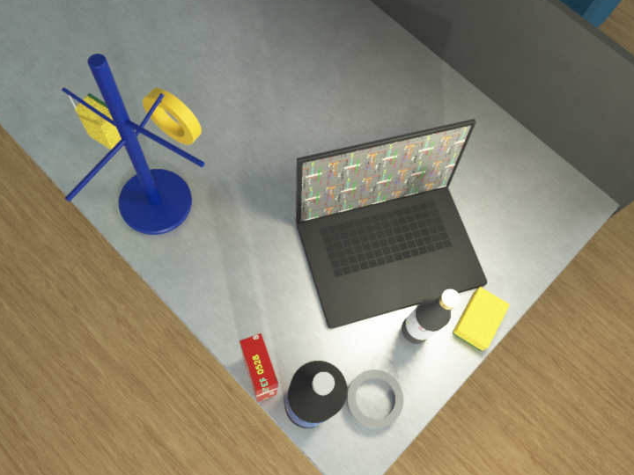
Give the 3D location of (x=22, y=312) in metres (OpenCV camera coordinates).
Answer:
(-0.949, 0.243, 1.794)

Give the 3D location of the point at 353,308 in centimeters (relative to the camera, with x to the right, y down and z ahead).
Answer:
(7.4, 14.3, 112.8)

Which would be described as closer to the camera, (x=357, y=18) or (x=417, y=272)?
(x=417, y=272)

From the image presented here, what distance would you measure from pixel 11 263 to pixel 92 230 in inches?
10.72

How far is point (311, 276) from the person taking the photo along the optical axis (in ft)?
3.798

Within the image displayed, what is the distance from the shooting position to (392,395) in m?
1.081

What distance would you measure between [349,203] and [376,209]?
72 millimetres

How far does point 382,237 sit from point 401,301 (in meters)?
0.142

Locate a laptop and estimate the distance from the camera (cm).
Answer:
[385,223], 120.3 cm

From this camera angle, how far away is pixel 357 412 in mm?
1041

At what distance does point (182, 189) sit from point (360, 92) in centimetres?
48.3

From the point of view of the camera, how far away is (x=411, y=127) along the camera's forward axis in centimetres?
131.7

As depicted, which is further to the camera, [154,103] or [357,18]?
[357,18]

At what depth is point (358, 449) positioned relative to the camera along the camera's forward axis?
1040mm

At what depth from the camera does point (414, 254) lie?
3.878 ft

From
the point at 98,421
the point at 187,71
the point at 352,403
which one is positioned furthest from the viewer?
the point at 98,421

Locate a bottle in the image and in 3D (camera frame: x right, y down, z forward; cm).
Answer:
(430,317), at (19.8, 14.0, 98.0)

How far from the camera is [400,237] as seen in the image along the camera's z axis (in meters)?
1.194

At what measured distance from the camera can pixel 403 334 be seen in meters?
1.123
